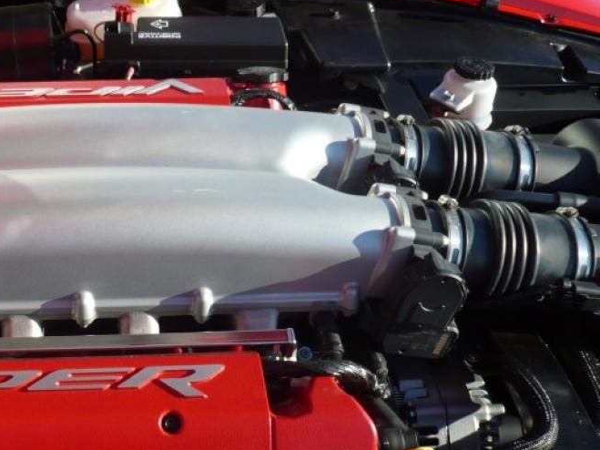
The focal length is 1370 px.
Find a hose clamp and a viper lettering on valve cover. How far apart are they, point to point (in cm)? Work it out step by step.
Hose clamp: pixel (579, 242), depth ~ 151.7 cm
Viper lettering on valve cover: pixel (23, 380), depth ~ 138.2 cm
Difference in the image plane ~ 61.9 cm
Depth difference = 151.7 - 138.2 = 13.5 cm
Distance = sqrt(difference in the image plane**2 + depth difference**2) = sqrt(61.9**2 + 13.5**2) = 63.4 cm
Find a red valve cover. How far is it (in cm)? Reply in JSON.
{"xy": [67, 422], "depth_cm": 135.2}
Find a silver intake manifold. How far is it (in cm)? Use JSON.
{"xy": [83, 220], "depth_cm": 143.7}
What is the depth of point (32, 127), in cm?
156.7
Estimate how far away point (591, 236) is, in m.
1.529
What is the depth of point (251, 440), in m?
1.351
